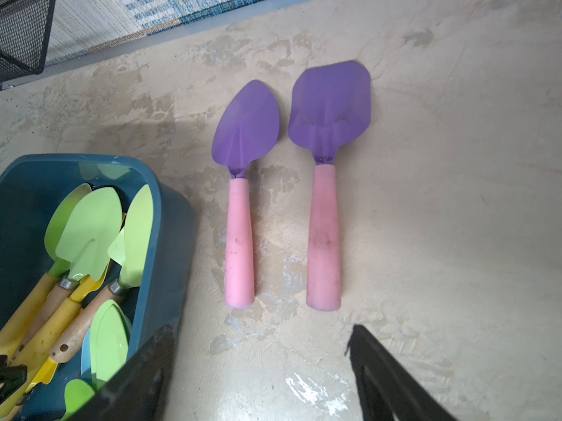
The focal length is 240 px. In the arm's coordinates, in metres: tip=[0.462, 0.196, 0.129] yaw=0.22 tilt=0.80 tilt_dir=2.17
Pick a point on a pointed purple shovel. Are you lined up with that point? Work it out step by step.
Pointed purple shovel: pixel (246, 124)
Where the gripper would land if lowered vertically: (311, 310)
Offset right in the image ≈ -0.047 m
Offset up in the image ≈ 0.153 m
Image right, in the arm's axes = (cos(yaw), sin(yaw)) = (cos(0.22), sin(0.22)) = (0.976, 0.218)
Image up, in the arm's axes = (-sin(yaw), cos(yaw)) = (-0.218, 0.976)
Move = offset right × image right + offset up × image up = -0.047 × (0.976, 0.218) + 0.153 × (-0.218, 0.976) = (-0.079, 0.139) m
New position = tip + move = (0.462, 0.196) + (-0.079, 0.139) = (0.383, 0.335) m
Distance to move = √((-0.079)² + 0.139²) = 0.160 m
Lined up (within 0.02 m)? 0.160 ≥ 0.02, so no
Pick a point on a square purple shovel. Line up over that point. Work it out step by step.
Square purple shovel: pixel (331, 105)
Where the gripper would land if lowered vertically: (311, 310)
Offset right in the image ≈ 0.029 m
Offset up in the image ≈ 0.151 m
Image right, in the arm's axes = (cos(yaw), sin(yaw)) = (cos(0.22), sin(0.22)) = (0.976, 0.218)
Image up, in the arm's axes = (-sin(yaw), cos(yaw)) = (-0.218, 0.976)
Move = offset right × image right + offset up × image up = 0.029 × (0.976, 0.218) + 0.151 × (-0.218, 0.976) = (-0.005, 0.154) m
New position = tip + move = (0.462, 0.196) + (-0.005, 0.154) = (0.457, 0.350) m
Distance to move = √((-0.005)² + 0.154²) = 0.154 m
Already lined up (within 0.02 m)? 0.154 ≥ 0.02, so no
